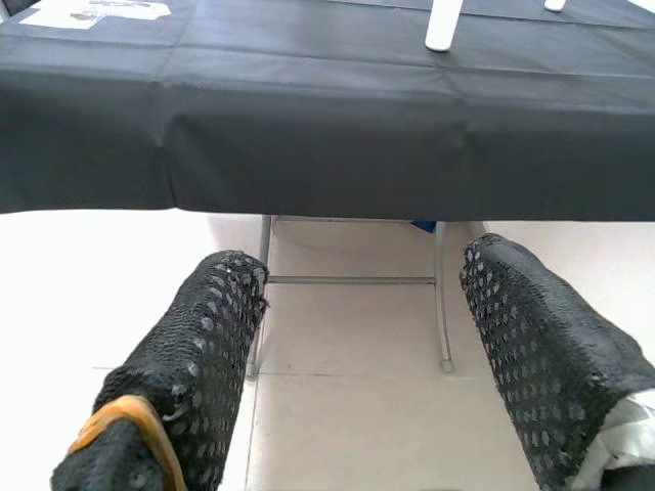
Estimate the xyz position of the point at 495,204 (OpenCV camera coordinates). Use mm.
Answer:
(140, -31, 346)

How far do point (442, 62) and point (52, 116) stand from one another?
297 mm

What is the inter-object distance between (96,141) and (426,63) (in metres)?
0.259

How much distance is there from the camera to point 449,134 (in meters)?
0.313

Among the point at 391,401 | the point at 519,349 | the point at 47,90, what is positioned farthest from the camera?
the point at 391,401

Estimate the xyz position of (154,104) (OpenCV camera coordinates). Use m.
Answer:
(-0.123, -0.096, 0.293)

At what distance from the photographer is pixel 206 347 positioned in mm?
65

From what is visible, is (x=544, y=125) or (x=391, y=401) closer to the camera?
(x=544, y=125)

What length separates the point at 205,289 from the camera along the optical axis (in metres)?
0.075

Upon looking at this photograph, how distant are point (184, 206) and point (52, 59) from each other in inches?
5.24

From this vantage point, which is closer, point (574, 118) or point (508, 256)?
point (508, 256)

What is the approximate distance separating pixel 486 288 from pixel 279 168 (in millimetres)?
247

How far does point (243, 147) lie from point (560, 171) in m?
0.253

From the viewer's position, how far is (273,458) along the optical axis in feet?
2.475

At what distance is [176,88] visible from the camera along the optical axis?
291 mm

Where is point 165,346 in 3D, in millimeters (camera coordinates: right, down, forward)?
(-25, 16, 62)

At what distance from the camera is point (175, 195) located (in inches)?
12.81

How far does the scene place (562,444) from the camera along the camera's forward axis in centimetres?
6.3

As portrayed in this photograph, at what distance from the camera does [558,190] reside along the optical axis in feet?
1.130

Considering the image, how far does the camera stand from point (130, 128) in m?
0.298

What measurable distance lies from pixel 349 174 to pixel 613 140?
0.211m

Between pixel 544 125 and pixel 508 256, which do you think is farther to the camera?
pixel 544 125

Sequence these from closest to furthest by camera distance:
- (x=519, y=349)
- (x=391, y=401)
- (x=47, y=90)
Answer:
(x=519, y=349)
(x=47, y=90)
(x=391, y=401)
